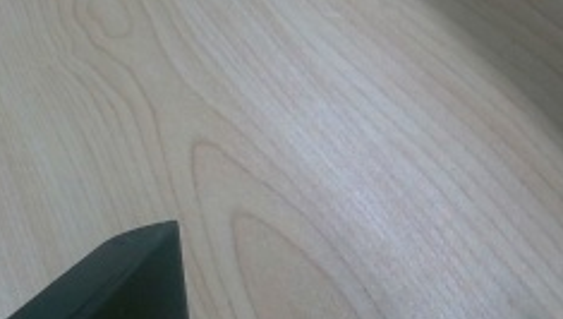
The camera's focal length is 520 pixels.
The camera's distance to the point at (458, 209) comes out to 6in.
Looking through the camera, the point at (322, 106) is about 7in away.
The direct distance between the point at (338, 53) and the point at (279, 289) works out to 4in.
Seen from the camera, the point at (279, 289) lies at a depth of 6in.
